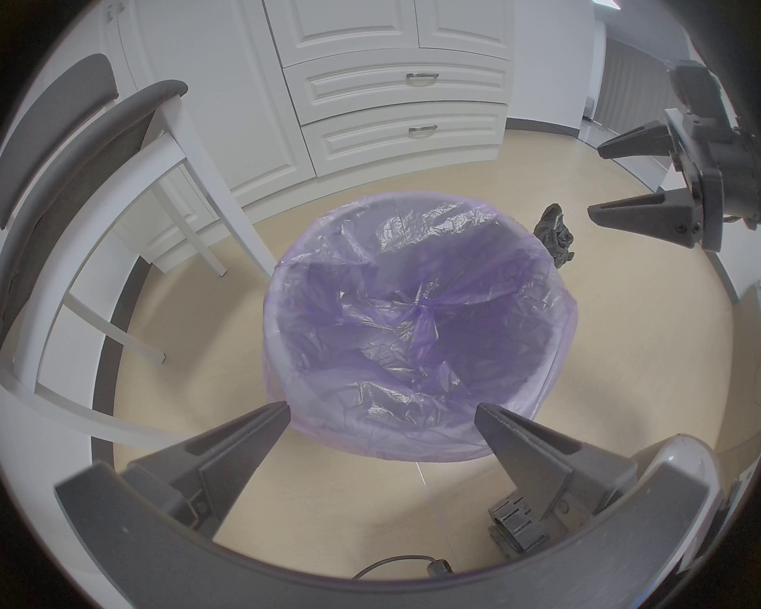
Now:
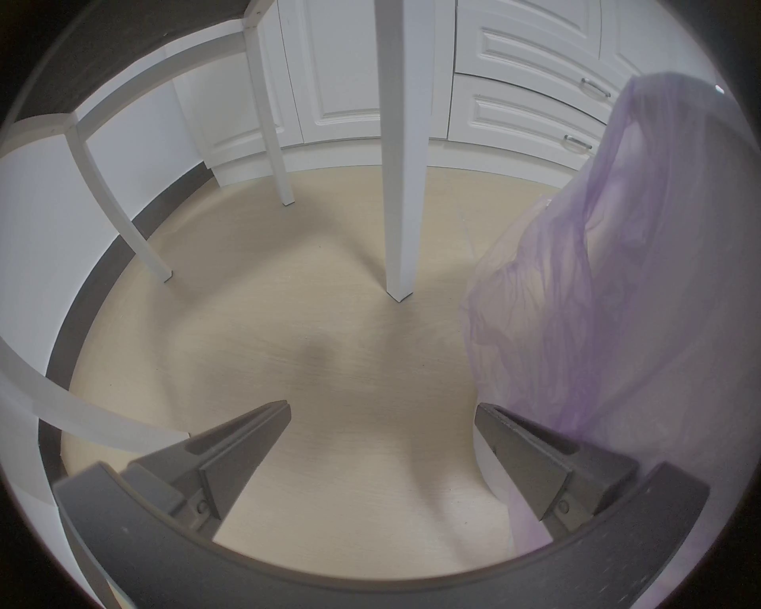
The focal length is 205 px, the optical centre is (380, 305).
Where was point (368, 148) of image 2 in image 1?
[263, 206]
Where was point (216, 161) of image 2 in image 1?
[154, 256]
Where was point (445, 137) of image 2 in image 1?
[314, 175]
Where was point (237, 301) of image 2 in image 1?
[218, 353]
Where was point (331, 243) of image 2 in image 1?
[259, 294]
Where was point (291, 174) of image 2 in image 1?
[215, 246]
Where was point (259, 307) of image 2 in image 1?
[233, 350]
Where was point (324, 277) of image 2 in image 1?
[261, 318]
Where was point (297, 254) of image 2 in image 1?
[242, 310]
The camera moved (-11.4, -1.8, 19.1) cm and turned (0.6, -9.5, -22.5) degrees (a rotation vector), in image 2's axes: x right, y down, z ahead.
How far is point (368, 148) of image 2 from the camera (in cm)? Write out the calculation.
Same point in image 1: (263, 206)
Lens distortion: too large to triangulate
Depth by eye ≈ 49.8 cm
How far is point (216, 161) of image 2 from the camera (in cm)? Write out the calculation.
Same point in image 1: (154, 256)
Lens distortion: too large to triangulate
Depth by eye ≈ 49.2 cm
